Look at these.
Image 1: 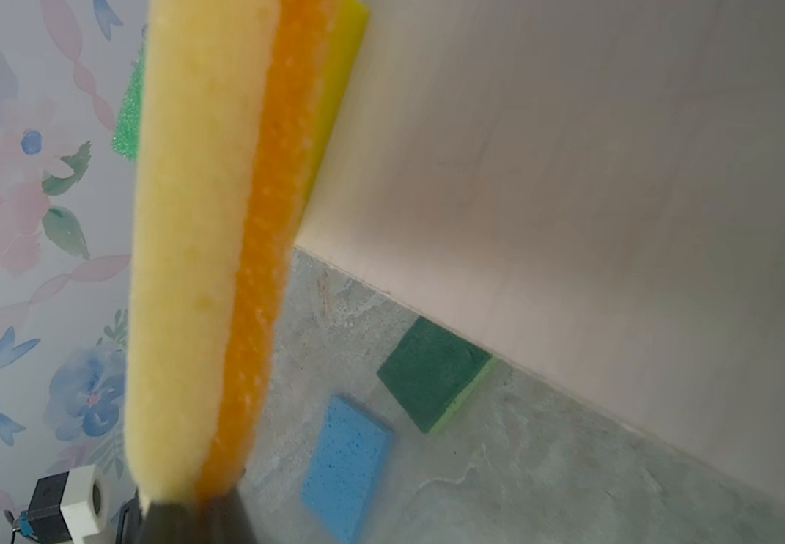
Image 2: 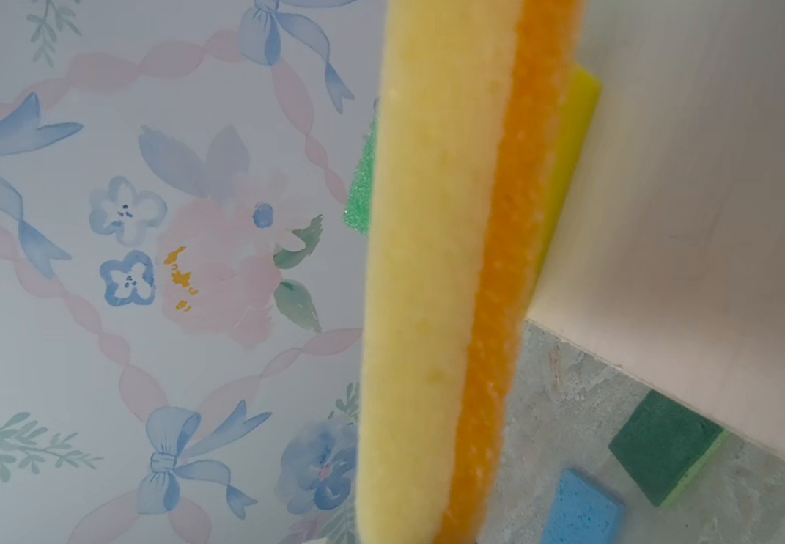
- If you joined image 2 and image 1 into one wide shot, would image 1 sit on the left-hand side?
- No
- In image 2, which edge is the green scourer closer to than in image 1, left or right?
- Right
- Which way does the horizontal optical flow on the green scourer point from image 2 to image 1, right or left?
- Left
